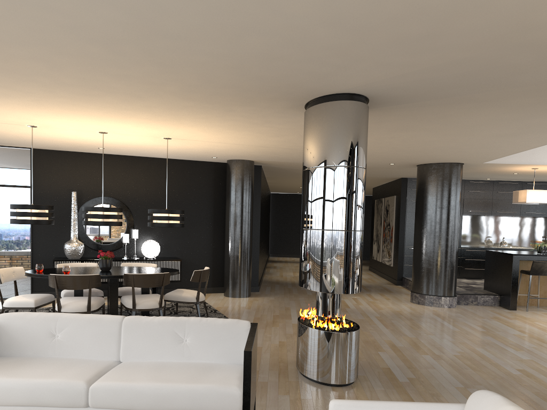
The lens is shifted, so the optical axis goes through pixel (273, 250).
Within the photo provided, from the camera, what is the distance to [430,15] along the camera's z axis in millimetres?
2653

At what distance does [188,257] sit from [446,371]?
595cm

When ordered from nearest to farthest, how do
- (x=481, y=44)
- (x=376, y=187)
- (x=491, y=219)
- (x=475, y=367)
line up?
(x=481, y=44), (x=475, y=367), (x=491, y=219), (x=376, y=187)

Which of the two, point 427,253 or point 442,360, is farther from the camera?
point 427,253

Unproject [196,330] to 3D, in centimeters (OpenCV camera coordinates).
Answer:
(-57, 60, 353)

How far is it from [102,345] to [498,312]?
7507 mm

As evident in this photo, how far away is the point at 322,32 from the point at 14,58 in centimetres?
239

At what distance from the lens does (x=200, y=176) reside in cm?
964

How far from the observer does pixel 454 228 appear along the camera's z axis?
887 centimetres

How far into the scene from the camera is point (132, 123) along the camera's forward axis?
19.5 ft

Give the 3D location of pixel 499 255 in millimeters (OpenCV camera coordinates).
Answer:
(4494, 116, 9368)

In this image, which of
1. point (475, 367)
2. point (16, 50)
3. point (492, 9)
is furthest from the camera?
point (475, 367)

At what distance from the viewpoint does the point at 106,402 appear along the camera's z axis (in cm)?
294

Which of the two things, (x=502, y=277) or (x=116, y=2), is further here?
(x=502, y=277)

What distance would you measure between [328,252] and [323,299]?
1.87ft

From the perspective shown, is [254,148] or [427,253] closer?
[254,148]

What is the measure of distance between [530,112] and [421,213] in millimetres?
4421

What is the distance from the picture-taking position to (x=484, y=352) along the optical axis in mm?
5857

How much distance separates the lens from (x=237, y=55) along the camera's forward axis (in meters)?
3.39

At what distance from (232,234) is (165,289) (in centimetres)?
176

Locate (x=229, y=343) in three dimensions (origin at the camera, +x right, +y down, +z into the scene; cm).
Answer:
(-32, 69, 350)

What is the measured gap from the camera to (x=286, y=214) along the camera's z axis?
20.1m

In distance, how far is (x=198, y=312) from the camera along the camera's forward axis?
7.00 meters
